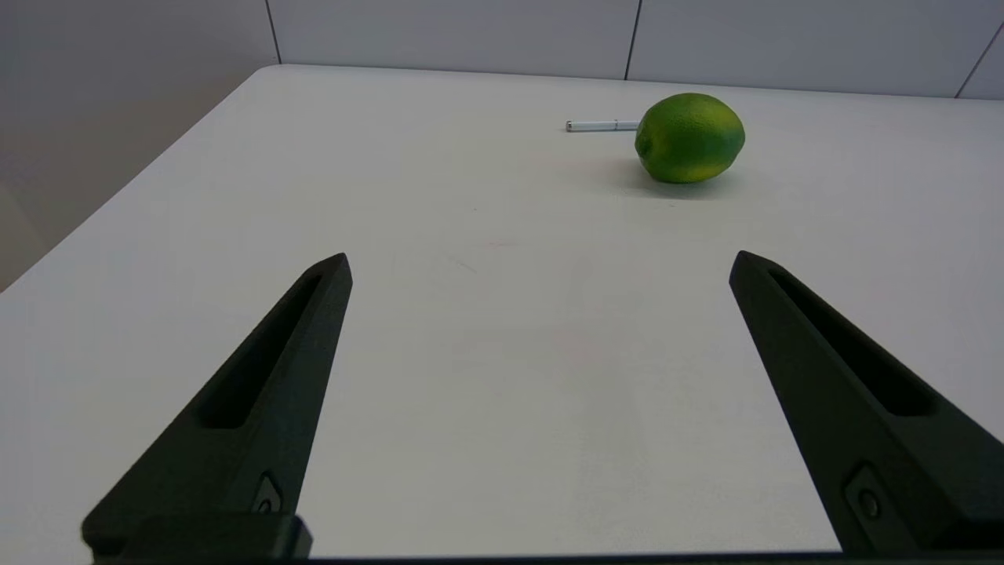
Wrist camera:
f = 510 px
[request] Suppose a half-photo thumbnail must exclude the lime. Which half, right or left, should it show?
[reply] Left.
[request] If the lime were pushed to the left in the image, would it end up nearer the photo's centre?
[reply] Yes.
